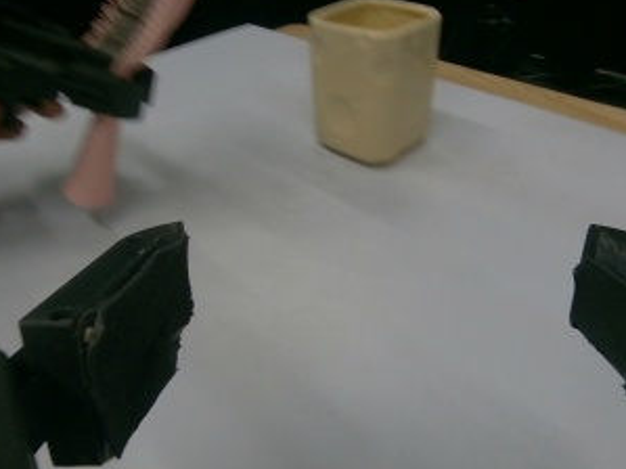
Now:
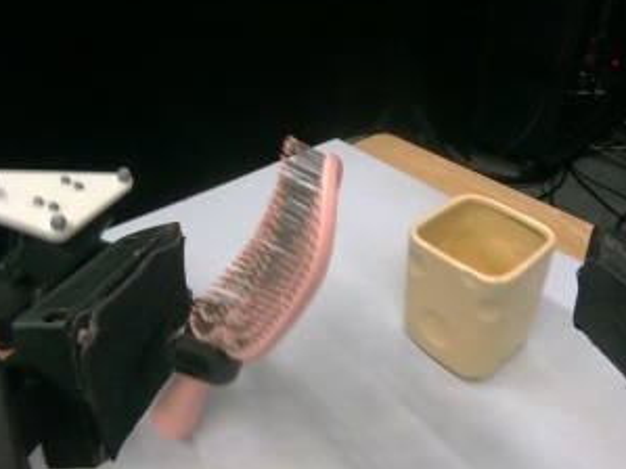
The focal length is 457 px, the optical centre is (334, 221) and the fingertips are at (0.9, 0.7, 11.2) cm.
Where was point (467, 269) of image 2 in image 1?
[360, 30]
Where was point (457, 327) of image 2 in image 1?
[359, 103]
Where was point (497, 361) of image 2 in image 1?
[399, 147]
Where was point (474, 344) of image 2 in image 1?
[374, 117]
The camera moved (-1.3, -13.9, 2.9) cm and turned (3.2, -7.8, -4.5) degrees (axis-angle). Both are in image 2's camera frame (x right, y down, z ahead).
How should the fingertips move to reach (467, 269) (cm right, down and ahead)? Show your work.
In image 1: (360, 30)
Lens distortion: small
Without the rotation = (360, 30) rotated by (-3.2, 7.8, 4.5) degrees = (436, 61)
Shift in y = 61 − 269 = -208 px
Pixels from centre = 61 − 221 = -160 px
Depth = (focal length × move down − pixels from centre × move ahead) ÷ shift = (457 × (-13.9) − (-160) × 2.9) ÷ (-208) = (-6352.3 − (-464)) ÷ (-208) = -5888.3 ÷ (-208) = 28.3 cm
Right of the camera = (x − centre x) × depth ÷ focal length = (467 − 334) × 28.3 ÷ 457 = 8.2 cm
Down from the camera = (y − centre y) × depth ÷ focal length = (269 − 221) × 28.3 ÷ 457 = 3.0 cm
From the fingertips = (right, down, depth) − fingertips = (8.2, 3.0, 28.3) − (0.9, 0.7, 11.2) = (7.3, 2.3, 17.1) cm
Is that point where the fingertips would close? no
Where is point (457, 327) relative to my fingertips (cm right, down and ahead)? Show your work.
In image 1: (359, 103)
Lens distortion: small
Without the rotation = (359, 103) rotated by (-3.2, 7.8, 4.5) degrees = (430, 133)
Shift in y = 133 − 327 = -194 px
Pixels from centre = 133 − 221 = -88 px
Depth = (focal length × move down − pixels from centre × move ahead) ÷ shift = (457 × (-13.9) − (-88) × 2.9) ÷ (-194) = (-6352.3 − (-255.2)) ÷ (-194) = -6097.1 ÷ (-194) = 31.4 cm
Right of the camera = (x − centre x) × depth ÷ focal length = (457 − 334) × 31.4 ÷ 457 = 8.5 cm
Down from the camera = (y − centre y) × depth ÷ focal length = (327 − 221) × 31.4 ÷ 457 = 7.3 cm
From the fingertips = (right, down, depth) − fingertips = (8.5, 7.3, 31.4) − (0.9, 0.7, 11.2) = (7.6, 6.6, 20.2) cm
Is that point where the fingertips would close? no
